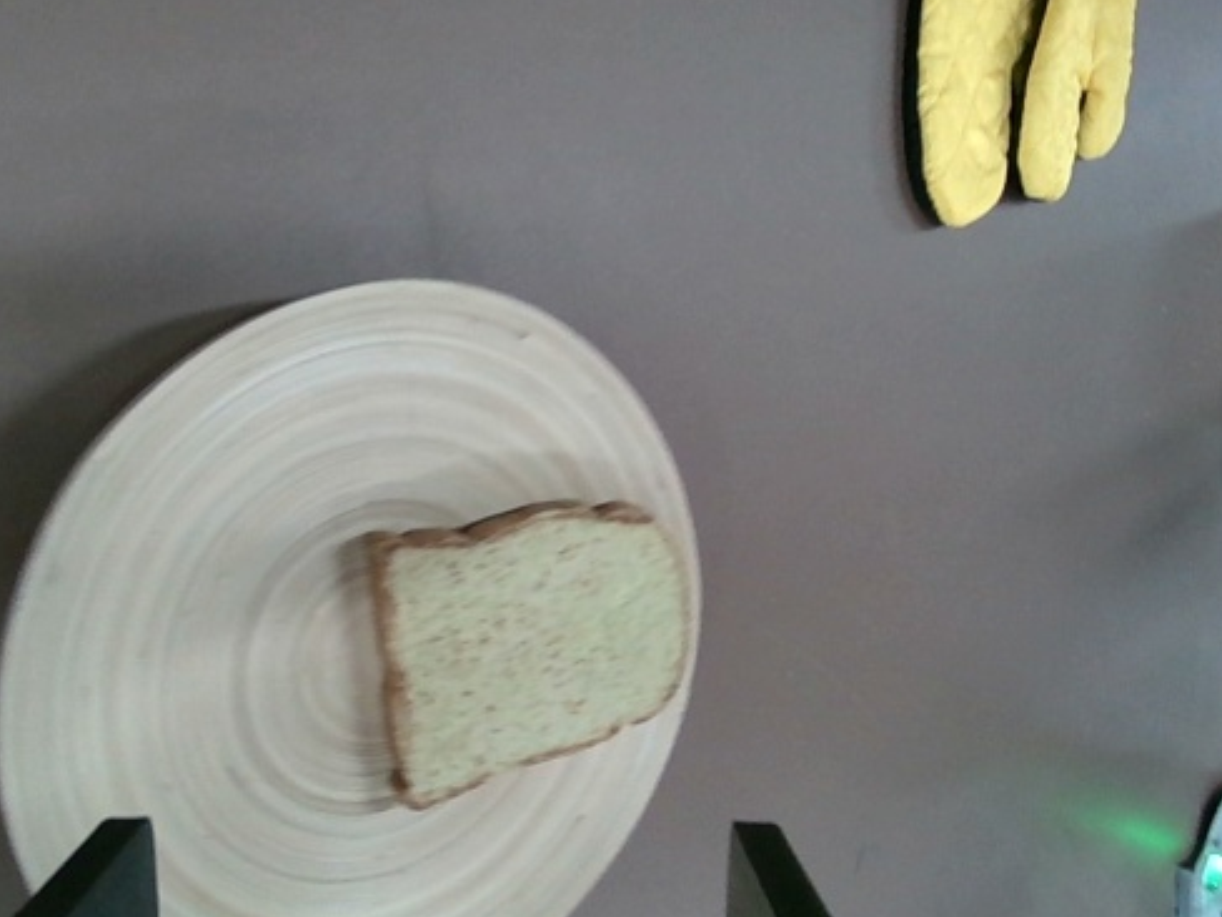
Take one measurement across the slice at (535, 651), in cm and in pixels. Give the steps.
Real size ≈ 11.0 cm
Edge pixels: (511, 512), (554, 756)
Apparent size = √((554 - 511)² + (756 - 512)²) = 248 px
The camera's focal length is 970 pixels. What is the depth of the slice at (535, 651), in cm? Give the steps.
Distance from the camera = focal length · real size / apparent size = 970 · 11.0 / 248 = 43.0 cm
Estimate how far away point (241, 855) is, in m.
0.363
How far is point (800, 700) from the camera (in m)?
0.593
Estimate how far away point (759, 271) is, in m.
0.516
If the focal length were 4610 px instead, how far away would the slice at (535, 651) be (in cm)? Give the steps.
Distance from the camera = focal length · real size / apparent size = 4610 · 11.0 / 248 = 204.5 cm
